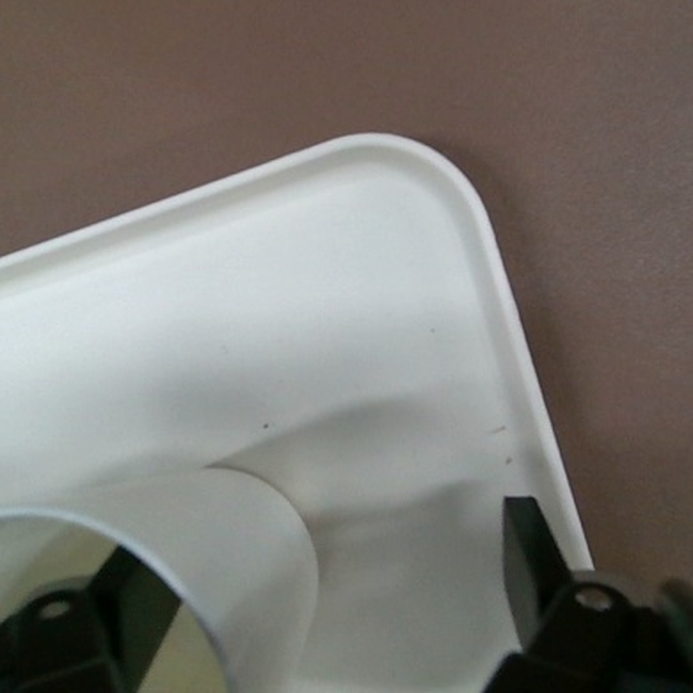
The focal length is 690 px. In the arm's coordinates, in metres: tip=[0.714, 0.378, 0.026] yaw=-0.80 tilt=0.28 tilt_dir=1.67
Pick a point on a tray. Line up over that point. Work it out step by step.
Tray: at (301, 320)
Where the gripper would land: (366, 492)
Gap right in the picture: about -0.018 m
Gap up in the picture: about 0.048 m
Picture right, in the arm's axes = (cos(yaw), sin(yaw)) = (cos(-0.80), sin(-0.80)) = (0.697, -0.717)
Picture up, in the arm's axes = (-sin(yaw), cos(yaw)) = (0.717, 0.697)
Move = gap right * picture right + gap up * picture up = -0.018 * (0.697, -0.717) + 0.048 * (0.717, 0.697) = (0.022, 0.046) m
Goal = tip + move = (0.714, 0.378) + (0.022, 0.046) = (0.736, 0.424) m
Length of the move = sqrt(0.022^2 + 0.046^2) = 0.051 m
Lined up to begin with (within 0.02 m)? 0.051 >= 0.02, so no
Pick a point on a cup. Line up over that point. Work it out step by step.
Cup: at (217, 533)
Where the gripper would land: (366, 492)
Gap right in the picture: about -0.024 m
Gap up in the picture: about 0.001 m
Picture right, in the arm's axes = (cos(yaw), sin(yaw)) = (cos(-0.80), sin(-0.80)) = (0.697, -0.717)
Picture up, in the arm's axes = (-sin(yaw), cos(yaw)) = (0.717, 0.697)
Move = gap right * picture right + gap up * picture up = -0.024 * (0.697, -0.717) + 0.001 * (0.717, 0.697) = (-0.016, 0.018) m
Goal = tip + move = (0.714, 0.378) + (-0.016, 0.018) = (0.698, 0.396) m
Length of the move = sqrt((-0.016)^2 + 0.018^2) = 0.024 m
Lined up to begin with (within 0.02 m)? 0.024 >= 0.02, so no
